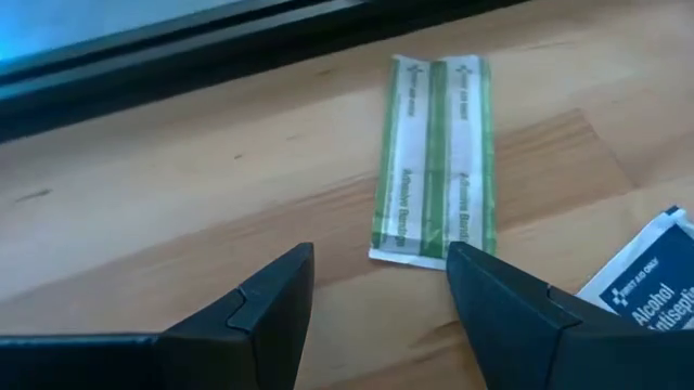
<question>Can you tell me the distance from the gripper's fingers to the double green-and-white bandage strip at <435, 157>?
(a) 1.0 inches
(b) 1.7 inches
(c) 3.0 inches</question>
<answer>b</answer>
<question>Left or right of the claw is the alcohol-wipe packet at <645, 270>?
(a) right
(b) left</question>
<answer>a</answer>
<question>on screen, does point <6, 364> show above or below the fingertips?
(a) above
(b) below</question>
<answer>b</answer>
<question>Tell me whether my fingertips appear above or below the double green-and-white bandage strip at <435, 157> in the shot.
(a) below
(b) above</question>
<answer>a</answer>
